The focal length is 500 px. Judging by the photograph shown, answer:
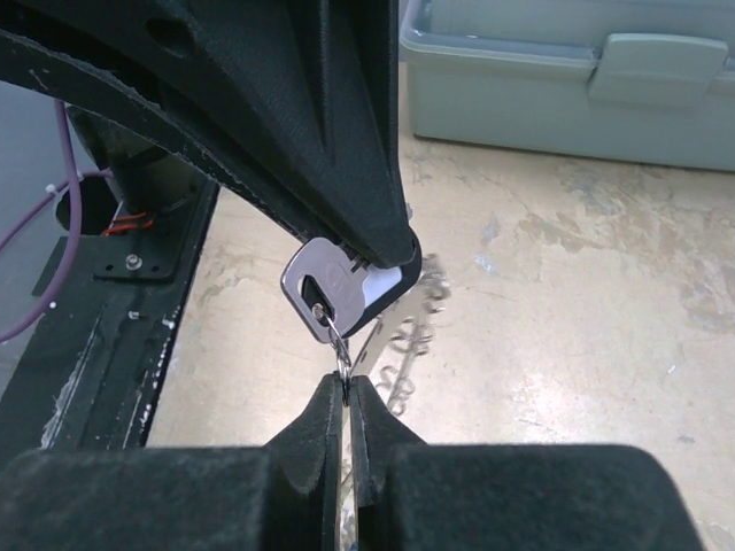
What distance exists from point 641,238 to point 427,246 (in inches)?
7.53

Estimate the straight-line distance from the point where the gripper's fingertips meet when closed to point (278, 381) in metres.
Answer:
0.23

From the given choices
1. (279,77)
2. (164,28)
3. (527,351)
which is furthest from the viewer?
(527,351)

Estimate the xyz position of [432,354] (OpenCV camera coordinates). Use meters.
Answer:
(0.049, 0.060, 0.379)

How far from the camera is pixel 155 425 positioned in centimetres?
34.6

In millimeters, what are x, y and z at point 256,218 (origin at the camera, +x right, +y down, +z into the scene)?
(-104, -53, 467)

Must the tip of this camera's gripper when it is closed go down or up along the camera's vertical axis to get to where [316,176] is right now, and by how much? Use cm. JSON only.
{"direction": "up", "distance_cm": 5.2}

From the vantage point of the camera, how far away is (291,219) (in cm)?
12.9

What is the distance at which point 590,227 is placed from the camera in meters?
0.46

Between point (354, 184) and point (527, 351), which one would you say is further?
point (527, 351)

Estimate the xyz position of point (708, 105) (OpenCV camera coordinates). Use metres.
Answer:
(0.291, -0.146, 0.431)

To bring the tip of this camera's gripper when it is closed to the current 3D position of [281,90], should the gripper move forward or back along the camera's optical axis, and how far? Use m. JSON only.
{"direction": "back", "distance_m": 0.034}

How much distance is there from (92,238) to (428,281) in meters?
0.30

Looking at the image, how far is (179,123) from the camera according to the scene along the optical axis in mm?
113

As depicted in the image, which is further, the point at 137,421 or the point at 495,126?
the point at 495,126

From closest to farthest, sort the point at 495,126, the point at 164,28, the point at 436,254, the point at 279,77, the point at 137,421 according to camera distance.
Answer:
the point at 164,28, the point at 279,77, the point at 137,421, the point at 436,254, the point at 495,126

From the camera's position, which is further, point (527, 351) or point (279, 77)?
point (527, 351)

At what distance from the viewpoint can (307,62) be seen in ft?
0.39

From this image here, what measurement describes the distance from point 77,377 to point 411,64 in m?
0.38

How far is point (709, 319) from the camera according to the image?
1.303 ft

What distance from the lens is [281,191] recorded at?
125 millimetres

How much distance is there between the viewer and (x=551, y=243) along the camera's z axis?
1.463 ft

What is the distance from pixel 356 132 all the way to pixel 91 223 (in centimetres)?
41.0

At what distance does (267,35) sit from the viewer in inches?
4.42

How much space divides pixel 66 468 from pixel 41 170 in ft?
1.88

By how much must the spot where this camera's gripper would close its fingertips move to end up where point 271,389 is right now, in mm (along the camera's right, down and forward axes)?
(-64, 56, 215)

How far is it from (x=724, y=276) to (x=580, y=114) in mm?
186
